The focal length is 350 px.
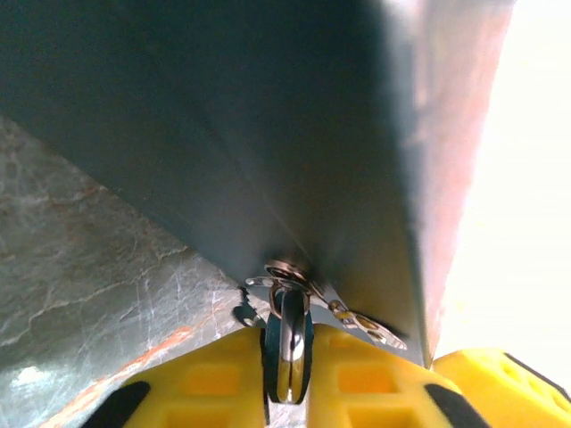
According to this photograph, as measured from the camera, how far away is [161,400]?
59 mm

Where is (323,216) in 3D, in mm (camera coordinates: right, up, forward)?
(7, 0, 61)

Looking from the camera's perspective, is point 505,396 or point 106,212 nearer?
point 106,212

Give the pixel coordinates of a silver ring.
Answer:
(285,271)

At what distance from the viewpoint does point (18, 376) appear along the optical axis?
7.7cm

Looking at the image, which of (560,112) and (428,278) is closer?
(428,278)

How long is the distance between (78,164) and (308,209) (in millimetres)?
52

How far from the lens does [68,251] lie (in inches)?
3.14

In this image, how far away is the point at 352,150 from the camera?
1.78 inches

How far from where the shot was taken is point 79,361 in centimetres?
8.9

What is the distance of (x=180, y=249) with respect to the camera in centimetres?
11.0

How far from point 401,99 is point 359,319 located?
74 mm

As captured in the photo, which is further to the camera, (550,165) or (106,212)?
(550,165)

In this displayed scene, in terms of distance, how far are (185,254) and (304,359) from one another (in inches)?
2.04

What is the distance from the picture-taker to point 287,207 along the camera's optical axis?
0.064 m

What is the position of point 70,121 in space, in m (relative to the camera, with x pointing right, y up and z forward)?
(-0.038, 0.017, 0.063)

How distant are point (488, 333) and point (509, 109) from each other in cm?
38.0

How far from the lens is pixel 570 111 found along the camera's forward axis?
1.819 feet
